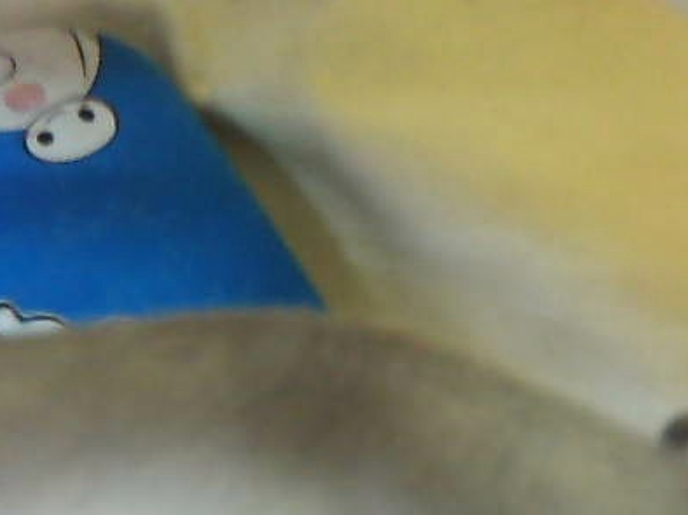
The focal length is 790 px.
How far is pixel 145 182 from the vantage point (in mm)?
171

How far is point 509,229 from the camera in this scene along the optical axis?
0.634 ft

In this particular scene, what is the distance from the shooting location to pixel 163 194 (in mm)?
170

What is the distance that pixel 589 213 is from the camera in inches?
7.70

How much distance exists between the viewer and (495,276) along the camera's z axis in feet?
0.631

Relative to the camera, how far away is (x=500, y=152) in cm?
19.8

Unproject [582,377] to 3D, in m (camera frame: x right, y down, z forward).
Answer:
(0.057, 0.029, 0.186)

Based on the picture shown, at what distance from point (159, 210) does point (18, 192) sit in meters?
0.029

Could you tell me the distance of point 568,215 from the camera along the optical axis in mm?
195

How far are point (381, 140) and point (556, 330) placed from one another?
0.206 feet

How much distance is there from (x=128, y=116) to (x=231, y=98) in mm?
31

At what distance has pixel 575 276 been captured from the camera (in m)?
0.191

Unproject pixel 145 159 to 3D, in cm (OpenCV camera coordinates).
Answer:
(-4.2, -2.1, 17.4)

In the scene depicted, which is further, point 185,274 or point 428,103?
point 428,103

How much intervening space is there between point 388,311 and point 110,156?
0.072 metres

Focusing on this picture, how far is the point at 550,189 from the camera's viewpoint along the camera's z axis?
0.196 metres

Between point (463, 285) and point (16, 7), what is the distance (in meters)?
0.127

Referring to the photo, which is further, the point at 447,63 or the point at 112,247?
the point at 447,63

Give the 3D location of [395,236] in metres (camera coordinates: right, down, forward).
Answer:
(0.013, -0.005, 0.196)

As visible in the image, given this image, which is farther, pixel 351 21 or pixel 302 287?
pixel 351 21

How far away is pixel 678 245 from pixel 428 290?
0.207 ft
